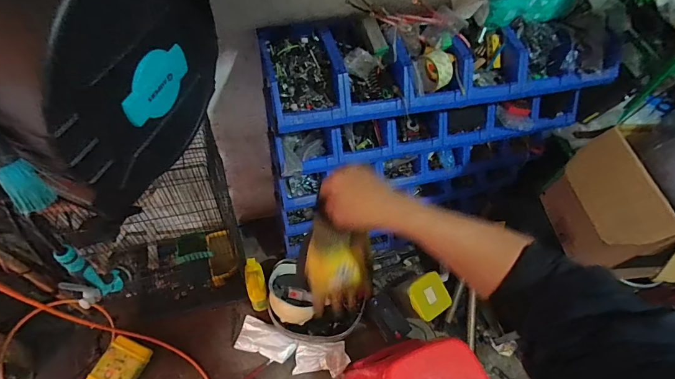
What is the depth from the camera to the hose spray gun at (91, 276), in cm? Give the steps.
Opposite edges: (52, 255), (125, 286)
True size across the view ≈ 16.9 cm
Size in pixels = sqrt((125 - 52)^2 + (286 - 255)^2) = 79 px
Focal length ≈ 360 px
Depth = focal length * true size / size in pixels = 360 * 16.9 / 79 = 77.0 cm
